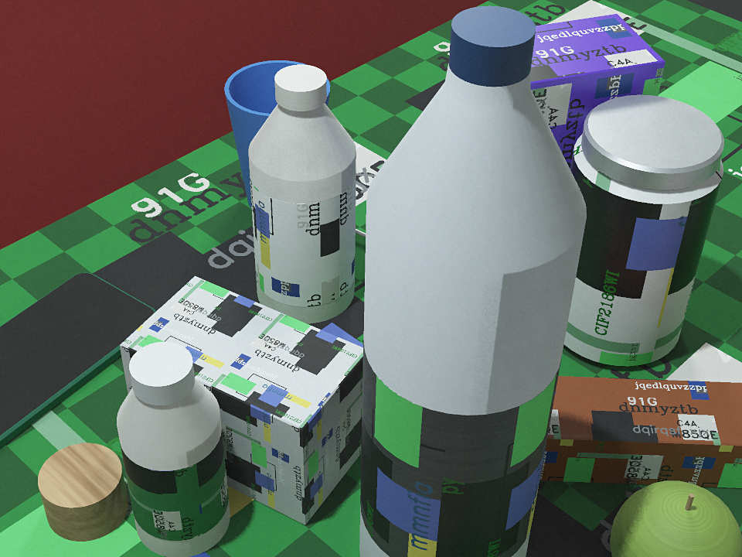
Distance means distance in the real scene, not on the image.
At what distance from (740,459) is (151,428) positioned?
320 mm

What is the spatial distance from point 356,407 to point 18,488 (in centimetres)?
19.4

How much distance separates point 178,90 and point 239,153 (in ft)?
1.245

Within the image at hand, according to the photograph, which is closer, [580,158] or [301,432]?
[301,432]

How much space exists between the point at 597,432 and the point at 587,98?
196 millimetres

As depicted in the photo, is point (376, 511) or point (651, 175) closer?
point (376, 511)

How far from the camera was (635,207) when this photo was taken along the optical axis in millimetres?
632

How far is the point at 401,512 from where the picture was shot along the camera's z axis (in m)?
0.532

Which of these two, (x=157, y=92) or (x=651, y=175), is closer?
(x=651, y=175)

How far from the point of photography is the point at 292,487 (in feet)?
1.990

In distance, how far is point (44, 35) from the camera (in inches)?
39.48

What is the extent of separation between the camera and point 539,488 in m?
0.644

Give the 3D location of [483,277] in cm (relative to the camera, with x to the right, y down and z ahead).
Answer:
(4.2, 0.0, 42.7)

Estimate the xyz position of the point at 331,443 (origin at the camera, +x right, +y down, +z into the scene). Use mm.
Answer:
(-21, 88, 614)

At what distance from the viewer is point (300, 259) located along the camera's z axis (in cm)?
70.7

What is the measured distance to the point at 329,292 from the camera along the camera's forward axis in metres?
0.731

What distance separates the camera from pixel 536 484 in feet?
1.781

